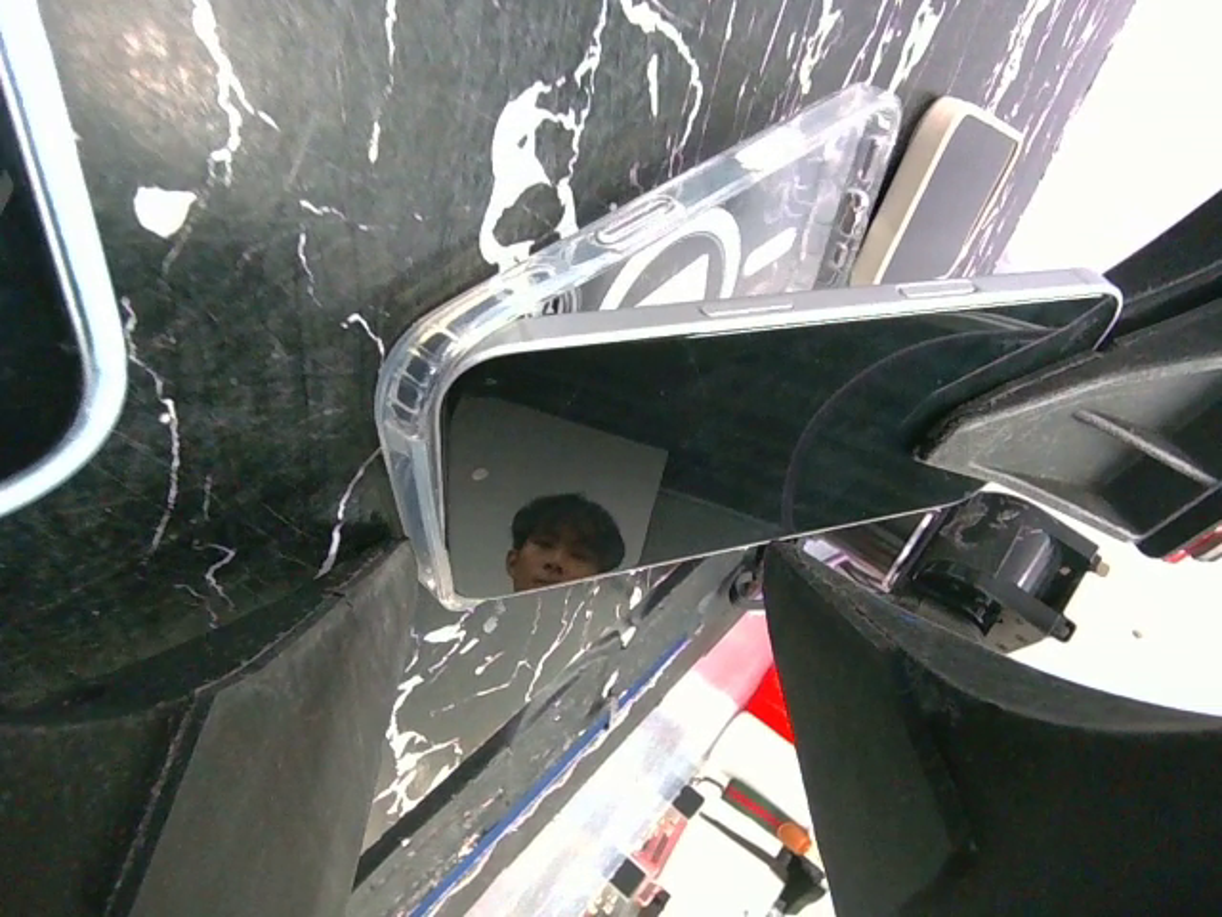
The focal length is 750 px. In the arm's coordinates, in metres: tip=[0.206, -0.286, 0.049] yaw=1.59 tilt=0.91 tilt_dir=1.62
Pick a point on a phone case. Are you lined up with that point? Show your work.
Phone case: pixel (766, 218)
Going straight down, the gripper lands at: (561, 538)
Offset right in the picture: about 0.106 m
Offset up in the picture: about 0.017 m
Picture right, in the arm's axes = (cos(yaw), sin(yaw)) = (cos(1.59), sin(1.59)) = (-0.019, 1.000)
Picture up, in the arm's axes = (-sin(yaw), cos(yaw)) = (-1.000, -0.019)
Move = offset right * picture right + offset up * picture up = 0.106 * (-0.019, 1.000) + 0.017 * (-1.000, -0.019) = (-0.019, 0.106) m
New position = tip + move = (0.206, -0.286) + (-0.019, 0.106) = (0.187, -0.180) m
Distance to move = sqrt((-0.019)^2 + 0.106^2) = 0.108 m
Lined up (within 0.02 m)? 0.108 >= 0.02, so no
